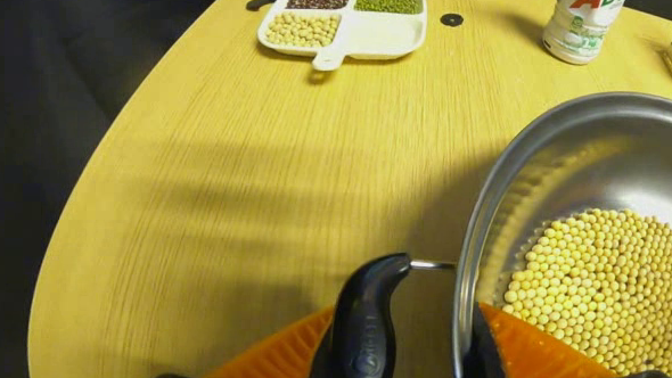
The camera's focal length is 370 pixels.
How much distance separates the camera from the round stainless-steel pot seen at (645, 171) (cm)?
Answer: Approximately 18.2 centimeters.
How much distance separates the camera from pixel (510, 165) (cm)?
Answer: Approximately 14.6 centimeters.
How much distance separates the camera from pixel (252, 50) (cm)?
Answer: Approximately 32.9 centimeters.
How much distance separates the camera from pixel (382, 67) (cm)?
Answer: Approximately 30.3 centimeters.
How much distance separates the camera from pixel (182, 26) (cm)?
Answer: Approximately 59.0 centimeters.
